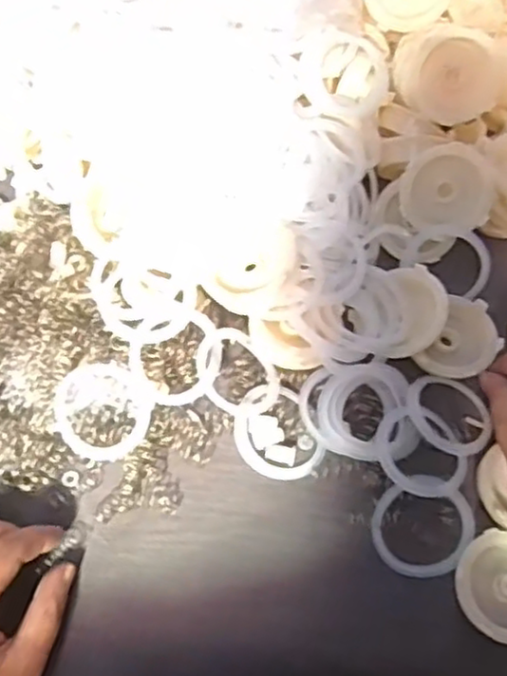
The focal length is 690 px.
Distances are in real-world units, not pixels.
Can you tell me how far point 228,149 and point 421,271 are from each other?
0.135m

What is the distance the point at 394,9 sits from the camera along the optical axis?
45.1cm

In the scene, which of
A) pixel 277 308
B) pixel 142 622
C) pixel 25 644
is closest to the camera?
pixel 25 644

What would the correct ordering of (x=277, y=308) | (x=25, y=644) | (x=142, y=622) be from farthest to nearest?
(x=277, y=308) > (x=142, y=622) > (x=25, y=644)

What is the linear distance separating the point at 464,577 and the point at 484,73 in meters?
0.299

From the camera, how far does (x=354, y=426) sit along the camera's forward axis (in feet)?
1.284

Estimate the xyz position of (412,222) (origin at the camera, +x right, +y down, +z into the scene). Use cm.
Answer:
(9.8, -7.1, 43.1)

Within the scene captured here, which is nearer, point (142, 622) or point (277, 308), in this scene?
point (142, 622)

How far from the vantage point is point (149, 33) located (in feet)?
1.438

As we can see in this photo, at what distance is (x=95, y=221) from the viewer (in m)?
0.412

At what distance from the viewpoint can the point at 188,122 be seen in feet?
1.393

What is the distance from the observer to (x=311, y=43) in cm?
42.8

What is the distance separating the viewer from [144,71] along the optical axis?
43.1cm

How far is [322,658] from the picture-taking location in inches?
13.95

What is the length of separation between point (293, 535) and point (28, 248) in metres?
0.229

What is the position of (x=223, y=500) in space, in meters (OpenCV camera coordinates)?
(-0.016, 0.089, 0.370)

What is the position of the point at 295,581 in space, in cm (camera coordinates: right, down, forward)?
(2.2, 12.7, 35.5)

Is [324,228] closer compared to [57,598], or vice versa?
[57,598]

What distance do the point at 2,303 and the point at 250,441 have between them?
0.538ft

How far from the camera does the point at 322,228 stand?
0.404 metres

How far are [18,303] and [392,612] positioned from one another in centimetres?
26.9

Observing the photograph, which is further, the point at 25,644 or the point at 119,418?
the point at 119,418

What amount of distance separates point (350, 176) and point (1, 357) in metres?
0.230
